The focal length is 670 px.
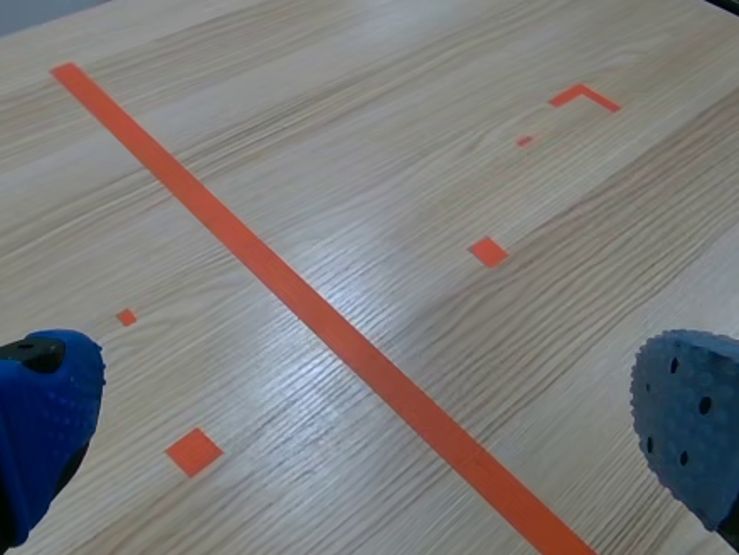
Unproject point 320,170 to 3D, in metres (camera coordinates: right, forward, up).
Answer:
(-0.033, 0.446, 0.070)

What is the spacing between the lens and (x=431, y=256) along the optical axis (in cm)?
40.8

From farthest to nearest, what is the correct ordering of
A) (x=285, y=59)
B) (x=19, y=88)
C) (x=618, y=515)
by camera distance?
1. (x=285, y=59)
2. (x=19, y=88)
3. (x=618, y=515)

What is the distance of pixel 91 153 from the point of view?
0.429m

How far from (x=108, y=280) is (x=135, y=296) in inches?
0.81

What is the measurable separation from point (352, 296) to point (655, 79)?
0.354 metres

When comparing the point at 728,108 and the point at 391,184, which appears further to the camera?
the point at 728,108

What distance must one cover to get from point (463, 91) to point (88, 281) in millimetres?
317

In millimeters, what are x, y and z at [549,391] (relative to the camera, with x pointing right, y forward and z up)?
(95, 354, -60)

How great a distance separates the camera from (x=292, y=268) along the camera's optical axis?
0.387m

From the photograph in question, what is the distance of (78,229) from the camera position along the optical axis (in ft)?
1.265

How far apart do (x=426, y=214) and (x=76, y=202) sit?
0.219 m

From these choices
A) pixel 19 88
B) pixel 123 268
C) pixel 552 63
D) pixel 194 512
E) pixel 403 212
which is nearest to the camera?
pixel 194 512

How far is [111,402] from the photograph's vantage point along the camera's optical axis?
31.4 cm

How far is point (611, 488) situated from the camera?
0.322 m

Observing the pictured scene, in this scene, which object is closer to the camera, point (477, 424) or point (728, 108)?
point (477, 424)

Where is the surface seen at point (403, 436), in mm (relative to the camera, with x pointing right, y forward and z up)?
(16, 325, -79)

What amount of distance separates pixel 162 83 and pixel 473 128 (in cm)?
23.1

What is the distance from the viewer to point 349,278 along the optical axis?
387 millimetres

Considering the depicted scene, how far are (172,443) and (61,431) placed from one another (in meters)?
0.221

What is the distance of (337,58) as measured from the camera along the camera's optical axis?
536 millimetres

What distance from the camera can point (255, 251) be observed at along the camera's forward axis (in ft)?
1.285
